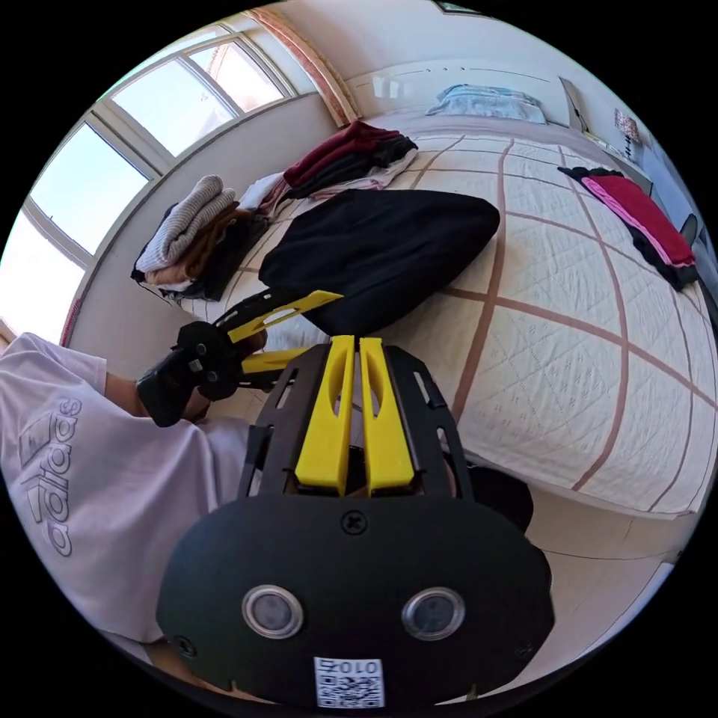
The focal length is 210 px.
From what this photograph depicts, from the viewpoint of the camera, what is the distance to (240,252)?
1.424 ft

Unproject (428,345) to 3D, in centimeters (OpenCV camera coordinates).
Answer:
(6.9, -2.0, 20.2)

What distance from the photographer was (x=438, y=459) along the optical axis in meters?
0.063

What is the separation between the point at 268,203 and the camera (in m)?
0.451

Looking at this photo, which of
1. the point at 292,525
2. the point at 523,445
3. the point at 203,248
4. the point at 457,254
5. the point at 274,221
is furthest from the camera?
the point at 274,221

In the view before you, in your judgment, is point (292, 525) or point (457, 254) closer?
point (292, 525)

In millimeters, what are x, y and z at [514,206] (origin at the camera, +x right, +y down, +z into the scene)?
(238, -242, 207)

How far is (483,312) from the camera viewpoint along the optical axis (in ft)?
0.606

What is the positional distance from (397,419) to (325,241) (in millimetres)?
266

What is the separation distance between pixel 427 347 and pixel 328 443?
6.37 inches

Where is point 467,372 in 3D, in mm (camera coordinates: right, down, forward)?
(101, 7, 179)

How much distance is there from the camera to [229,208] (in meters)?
0.372

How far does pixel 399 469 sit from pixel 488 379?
152 mm

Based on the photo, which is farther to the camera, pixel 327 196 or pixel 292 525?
pixel 327 196

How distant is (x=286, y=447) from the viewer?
0.066 m

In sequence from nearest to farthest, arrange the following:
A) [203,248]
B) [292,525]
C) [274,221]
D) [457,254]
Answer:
[292,525] → [457,254] → [203,248] → [274,221]

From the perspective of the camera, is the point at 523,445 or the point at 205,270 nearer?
the point at 523,445

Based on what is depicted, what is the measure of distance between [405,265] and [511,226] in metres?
0.180

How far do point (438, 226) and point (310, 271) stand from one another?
16.9 centimetres

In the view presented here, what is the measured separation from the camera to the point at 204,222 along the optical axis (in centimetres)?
33.7

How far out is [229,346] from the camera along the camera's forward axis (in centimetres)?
17.1

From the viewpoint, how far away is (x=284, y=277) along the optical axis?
27.0 cm

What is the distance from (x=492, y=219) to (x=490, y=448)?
24.8 centimetres
